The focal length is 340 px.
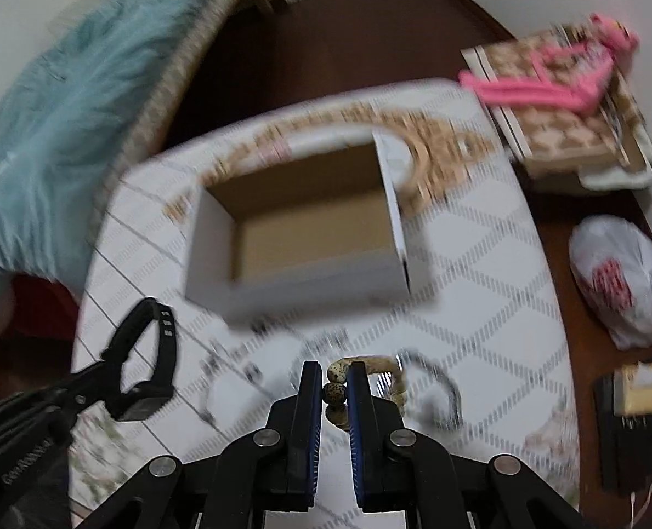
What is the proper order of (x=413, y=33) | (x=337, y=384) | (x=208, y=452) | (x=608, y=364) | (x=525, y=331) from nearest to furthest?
(x=337, y=384) → (x=525, y=331) → (x=208, y=452) → (x=608, y=364) → (x=413, y=33)

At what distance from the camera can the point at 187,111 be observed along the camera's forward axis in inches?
54.71

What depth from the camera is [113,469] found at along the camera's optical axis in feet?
0.91

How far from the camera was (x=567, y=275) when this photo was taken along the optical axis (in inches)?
24.90

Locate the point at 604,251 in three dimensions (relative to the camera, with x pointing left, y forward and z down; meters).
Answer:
(-0.554, 0.506, -0.036)

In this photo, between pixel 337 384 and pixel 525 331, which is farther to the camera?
pixel 525 331

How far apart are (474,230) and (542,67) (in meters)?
0.71

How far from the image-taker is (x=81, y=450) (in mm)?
300

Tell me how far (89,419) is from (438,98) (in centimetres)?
59.5

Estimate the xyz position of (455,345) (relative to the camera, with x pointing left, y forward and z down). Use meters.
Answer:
(-0.102, 0.246, 0.063)

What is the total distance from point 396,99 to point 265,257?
255 millimetres

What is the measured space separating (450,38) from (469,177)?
128.1 cm

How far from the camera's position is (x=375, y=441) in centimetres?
7.6

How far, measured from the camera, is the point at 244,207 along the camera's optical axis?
34.8 centimetres

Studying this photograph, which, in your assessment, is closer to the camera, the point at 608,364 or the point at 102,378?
the point at 102,378

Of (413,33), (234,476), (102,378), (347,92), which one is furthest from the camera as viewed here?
(413,33)

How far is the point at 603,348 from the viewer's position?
1.760ft

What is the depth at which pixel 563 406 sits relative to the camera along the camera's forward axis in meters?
0.20

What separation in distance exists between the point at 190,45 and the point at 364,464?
1.09 m

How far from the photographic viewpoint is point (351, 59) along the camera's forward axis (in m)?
1.21

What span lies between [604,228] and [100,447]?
3.149 feet

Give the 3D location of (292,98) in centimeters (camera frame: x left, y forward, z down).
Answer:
(13.0, 118.5, -64.0)
